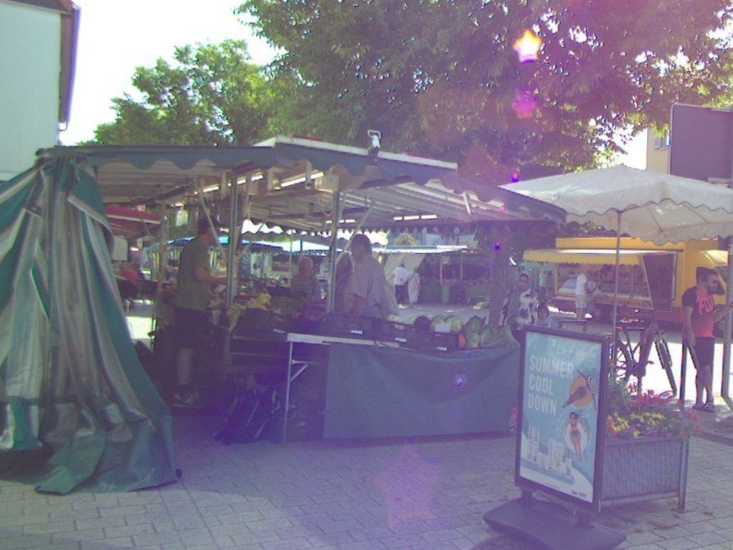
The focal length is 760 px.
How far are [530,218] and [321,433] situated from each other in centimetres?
287

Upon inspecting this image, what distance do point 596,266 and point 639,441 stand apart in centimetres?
2372

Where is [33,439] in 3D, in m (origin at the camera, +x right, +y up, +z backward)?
(-2.16, -1.05, -5.35)

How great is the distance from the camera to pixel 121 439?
5.29m

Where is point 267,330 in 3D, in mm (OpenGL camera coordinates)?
(-786, -438, -6369)

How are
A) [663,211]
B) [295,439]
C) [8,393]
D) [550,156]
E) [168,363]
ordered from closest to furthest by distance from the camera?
[8,393] → [295,439] → [168,363] → [663,211] → [550,156]

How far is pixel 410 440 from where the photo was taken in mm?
6428

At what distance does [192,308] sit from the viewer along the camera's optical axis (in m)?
7.77

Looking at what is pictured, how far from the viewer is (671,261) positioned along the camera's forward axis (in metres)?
21.5

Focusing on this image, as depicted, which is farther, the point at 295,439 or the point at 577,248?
the point at 577,248

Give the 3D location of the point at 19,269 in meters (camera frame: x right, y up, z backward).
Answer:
(-2.19, 0.02, -5.28)

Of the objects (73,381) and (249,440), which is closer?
(73,381)

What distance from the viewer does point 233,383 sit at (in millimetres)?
7475

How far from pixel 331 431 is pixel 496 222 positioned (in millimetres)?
3088

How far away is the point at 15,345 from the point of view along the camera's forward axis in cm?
535

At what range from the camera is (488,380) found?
6.69 meters

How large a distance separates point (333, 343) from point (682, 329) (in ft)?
15.7

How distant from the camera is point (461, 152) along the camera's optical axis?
37.2 feet

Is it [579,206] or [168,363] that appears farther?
[168,363]

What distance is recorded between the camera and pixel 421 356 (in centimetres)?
630

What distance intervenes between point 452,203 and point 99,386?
3914 mm

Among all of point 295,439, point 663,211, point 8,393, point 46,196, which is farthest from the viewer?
point 663,211

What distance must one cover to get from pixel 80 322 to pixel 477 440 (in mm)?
3244
